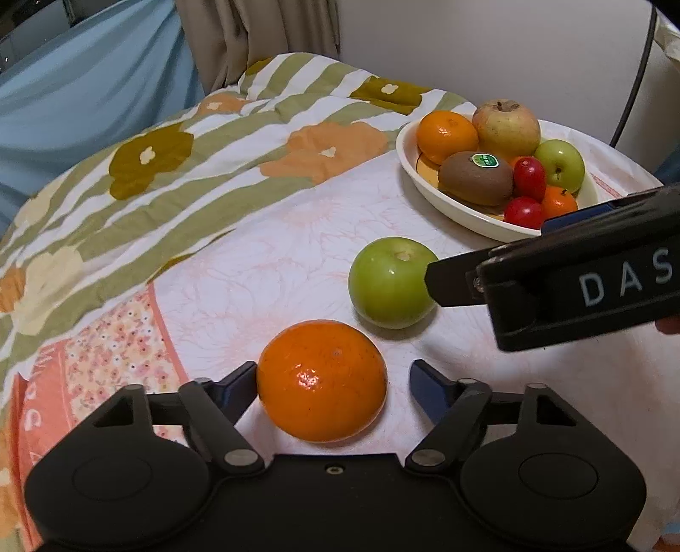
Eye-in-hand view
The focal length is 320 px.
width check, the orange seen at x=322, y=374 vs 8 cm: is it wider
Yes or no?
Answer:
No
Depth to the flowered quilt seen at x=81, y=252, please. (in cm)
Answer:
50.8 cm
